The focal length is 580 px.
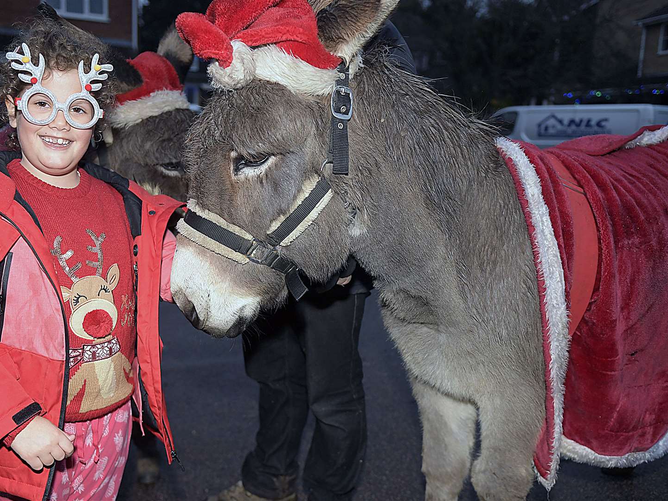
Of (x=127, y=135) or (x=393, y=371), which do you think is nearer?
(x=127, y=135)

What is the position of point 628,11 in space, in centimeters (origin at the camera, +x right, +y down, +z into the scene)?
(1621, -1317, 3212)

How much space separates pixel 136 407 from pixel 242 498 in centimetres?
98

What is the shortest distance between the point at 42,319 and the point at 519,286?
1574 mm

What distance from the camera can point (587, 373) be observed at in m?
2.13

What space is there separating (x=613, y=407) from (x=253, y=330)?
158cm

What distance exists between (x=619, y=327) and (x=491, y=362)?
0.47m

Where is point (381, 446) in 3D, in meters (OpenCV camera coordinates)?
(0.30, 1.26, 3.73)

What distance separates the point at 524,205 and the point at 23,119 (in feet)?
5.57

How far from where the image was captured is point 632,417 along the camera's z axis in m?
2.22

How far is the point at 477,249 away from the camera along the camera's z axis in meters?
2.04

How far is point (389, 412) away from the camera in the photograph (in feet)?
13.7

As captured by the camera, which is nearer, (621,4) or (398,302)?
(398,302)

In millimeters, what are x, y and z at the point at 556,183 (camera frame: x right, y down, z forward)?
(812, -246, 2126)

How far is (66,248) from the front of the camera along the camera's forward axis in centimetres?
188

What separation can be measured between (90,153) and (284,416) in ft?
5.65

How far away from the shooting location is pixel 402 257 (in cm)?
201

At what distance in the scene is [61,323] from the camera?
71.4 inches

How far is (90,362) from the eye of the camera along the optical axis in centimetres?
193

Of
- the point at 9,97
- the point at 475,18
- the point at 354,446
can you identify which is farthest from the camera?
the point at 475,18

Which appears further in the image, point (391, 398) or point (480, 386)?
point (391, 398)

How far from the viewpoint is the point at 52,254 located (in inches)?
72.6

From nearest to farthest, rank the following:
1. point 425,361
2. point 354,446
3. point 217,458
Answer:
point 425,361 < point 354,446 < point 217,458
